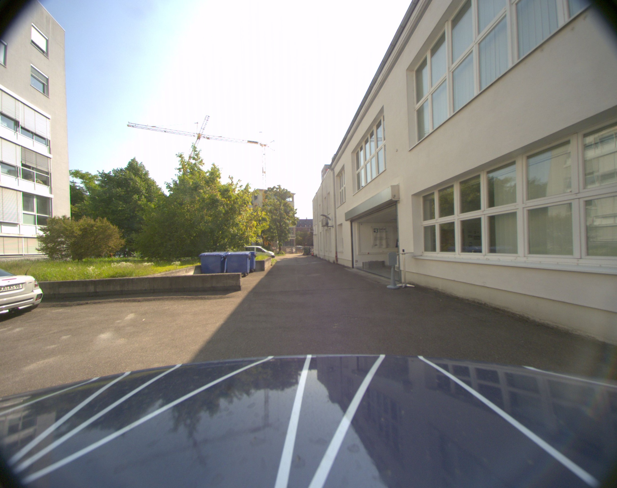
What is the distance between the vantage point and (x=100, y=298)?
21.9ft

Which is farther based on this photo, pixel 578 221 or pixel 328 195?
pixel 328 195

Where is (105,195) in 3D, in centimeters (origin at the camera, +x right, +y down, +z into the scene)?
(-2376, -586, 2522)

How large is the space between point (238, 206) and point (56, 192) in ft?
45.9

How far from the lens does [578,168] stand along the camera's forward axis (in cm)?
333

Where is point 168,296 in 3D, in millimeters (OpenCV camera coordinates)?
(-4492, 1590, 6876)

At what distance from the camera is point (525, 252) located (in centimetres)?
414

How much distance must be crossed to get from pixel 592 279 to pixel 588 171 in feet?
5.62

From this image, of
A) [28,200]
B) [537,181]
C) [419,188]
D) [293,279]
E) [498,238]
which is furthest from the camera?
[28,200]

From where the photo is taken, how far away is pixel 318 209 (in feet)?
94.3

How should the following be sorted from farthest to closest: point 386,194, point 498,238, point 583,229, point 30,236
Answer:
point 30,236, point 386,194, point 498,238, point 583,229

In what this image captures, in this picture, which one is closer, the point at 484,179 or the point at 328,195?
the point at 484,179

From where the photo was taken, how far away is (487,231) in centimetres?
493

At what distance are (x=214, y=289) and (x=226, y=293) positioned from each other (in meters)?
0.39

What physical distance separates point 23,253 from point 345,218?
2193 centimetres

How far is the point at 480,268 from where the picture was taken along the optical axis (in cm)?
505

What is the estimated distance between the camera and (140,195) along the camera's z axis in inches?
1058

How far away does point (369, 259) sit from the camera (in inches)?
576

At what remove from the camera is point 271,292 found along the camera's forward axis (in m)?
7.83

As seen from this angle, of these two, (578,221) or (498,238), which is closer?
(578,221)

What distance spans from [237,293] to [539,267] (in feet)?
24.0

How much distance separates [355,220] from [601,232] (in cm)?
1132

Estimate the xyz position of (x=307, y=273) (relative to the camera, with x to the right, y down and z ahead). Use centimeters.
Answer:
(-14, 169, 1368)
